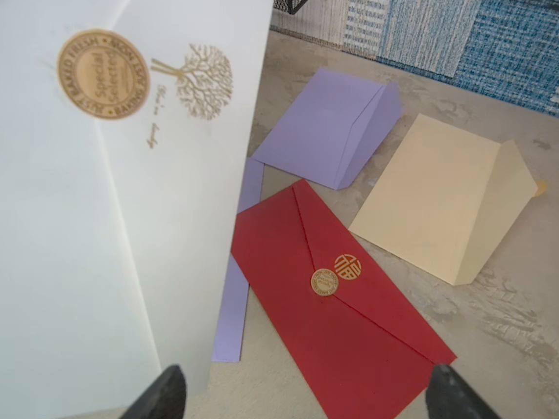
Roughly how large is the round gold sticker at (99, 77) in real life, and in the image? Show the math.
Actual size ≈ 2.6 cm
Edge pixels: (72, 102), (134, 47)
Apparent size = √((134 − 72)² + (102 − 47)²) = 83 px
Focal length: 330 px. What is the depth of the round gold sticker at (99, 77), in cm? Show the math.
Distance = focal length × actual size ÷ apparent size = 330 × 2.6 ÷ 83 = 10.3 cm
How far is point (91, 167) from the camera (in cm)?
11.0
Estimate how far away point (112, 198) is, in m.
0.115
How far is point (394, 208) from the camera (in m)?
0.367
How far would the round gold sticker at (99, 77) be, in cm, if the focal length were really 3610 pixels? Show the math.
Distance = focal length × actual size ÷ apparent size = 3610 × 2.6 ÷ 83 = 113.1 cm
